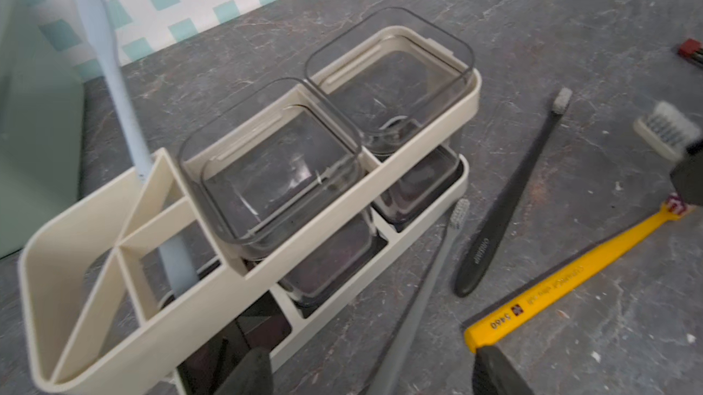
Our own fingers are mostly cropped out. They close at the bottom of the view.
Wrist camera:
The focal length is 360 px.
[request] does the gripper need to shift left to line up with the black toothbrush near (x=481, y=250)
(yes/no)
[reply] no
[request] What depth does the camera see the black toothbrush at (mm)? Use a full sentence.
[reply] In this image, the depth of the black toothbrush is roughly 239 mm.
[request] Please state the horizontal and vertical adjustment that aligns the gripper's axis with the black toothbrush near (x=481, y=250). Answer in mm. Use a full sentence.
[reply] In the tool frame, pointing the fingers straight at the black toothbrush near (x=481, y=250) calls for a shift of 74 mm right and 67 mm down.
